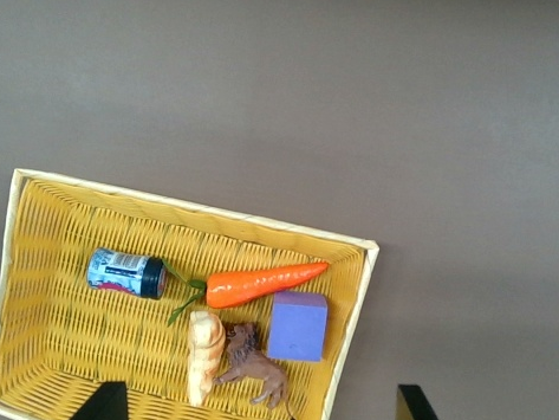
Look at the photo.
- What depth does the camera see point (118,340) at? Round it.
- About 56 centimetres from the camera.
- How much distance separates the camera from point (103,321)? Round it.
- Close to 56 centimetres.
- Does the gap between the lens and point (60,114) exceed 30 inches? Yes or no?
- no
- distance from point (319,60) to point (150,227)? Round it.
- Around 28 centimetres.
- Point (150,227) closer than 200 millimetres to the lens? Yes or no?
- no
